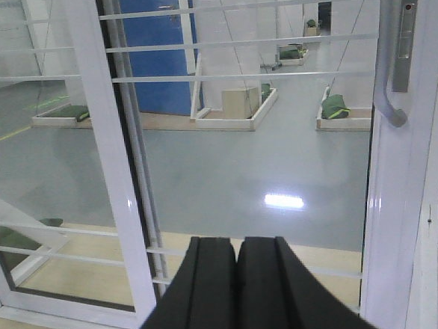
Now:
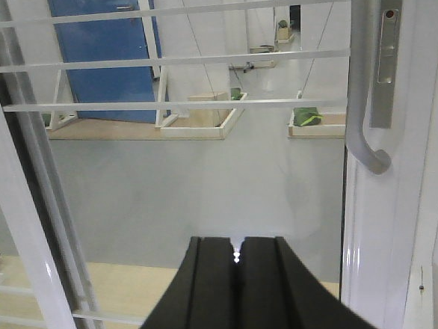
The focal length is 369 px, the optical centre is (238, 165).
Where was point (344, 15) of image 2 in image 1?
[375, 8]
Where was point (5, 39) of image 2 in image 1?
[116, 27]
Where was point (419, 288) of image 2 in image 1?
[427, 221]
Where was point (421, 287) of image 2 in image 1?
[429, 220]
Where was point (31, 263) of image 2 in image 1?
[117, 207]
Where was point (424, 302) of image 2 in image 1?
[431, 232]
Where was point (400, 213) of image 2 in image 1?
[414, 161]
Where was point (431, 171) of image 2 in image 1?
out of view
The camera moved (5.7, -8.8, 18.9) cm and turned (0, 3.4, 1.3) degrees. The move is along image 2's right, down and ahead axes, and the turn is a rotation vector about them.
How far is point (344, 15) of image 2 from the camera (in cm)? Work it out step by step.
In image 1: (375, 8)
Lens distortion: small
Without the rotation = (375, 8) rotated by (0, -3.4, -1.3) degrees = (347, 8)
Parallax in y = 8 - 15 = -7 px, too small to triangulate
Depth ≈ 48.1 cm
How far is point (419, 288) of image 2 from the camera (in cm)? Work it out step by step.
In image 1: (427, 221)
Lens distortion: small
Without the rotation = (427, 221) rotated by (0, -3.4, -1.3) degrees = (401, 215)
Parallax in y = 215 - 288 = -73 px
Pixels from centre = 215 - 165 = 50 px
Depth = (focal length × move down - pixels from centre × move ahead) / parallax = (369 × (-8.8) - 50 × 18.9) / (-73) = (-3247.2 - 945) / (-73) = -4192.2 / (-73) = 57.4 cm
